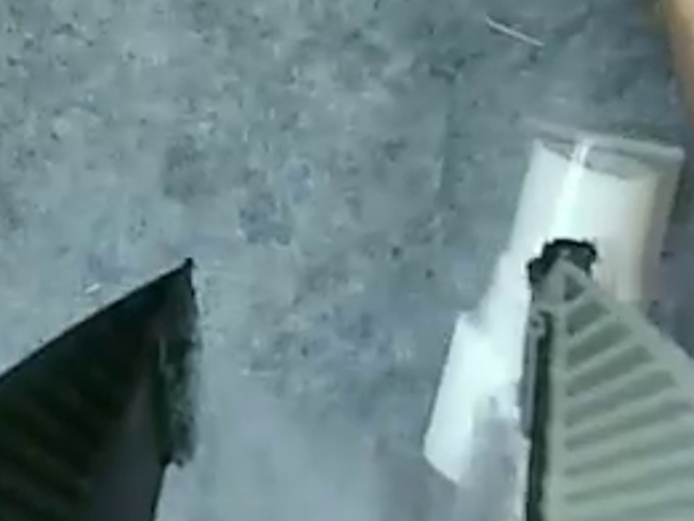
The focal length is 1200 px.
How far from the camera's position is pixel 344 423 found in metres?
0.158

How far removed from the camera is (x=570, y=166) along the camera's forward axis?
0.144 m

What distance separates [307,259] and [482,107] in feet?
0.095

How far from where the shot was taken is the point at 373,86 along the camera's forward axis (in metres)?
0.145

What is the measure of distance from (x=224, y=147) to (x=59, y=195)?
0.023m

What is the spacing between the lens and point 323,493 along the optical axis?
16.1cm

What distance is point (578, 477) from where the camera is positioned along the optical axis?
0.330ft

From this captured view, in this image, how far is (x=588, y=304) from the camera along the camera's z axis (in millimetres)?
124

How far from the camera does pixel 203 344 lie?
157 mm

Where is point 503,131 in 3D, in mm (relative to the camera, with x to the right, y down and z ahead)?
(19, -15, 145)

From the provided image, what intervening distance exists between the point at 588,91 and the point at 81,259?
2.64 inches

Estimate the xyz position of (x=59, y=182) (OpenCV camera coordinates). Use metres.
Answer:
(-0.037, -0.010, 0.152)

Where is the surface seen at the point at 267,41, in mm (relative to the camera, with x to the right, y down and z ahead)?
(-10, -27, 145)

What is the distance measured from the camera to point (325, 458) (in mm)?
159

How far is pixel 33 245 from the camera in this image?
15.5cm
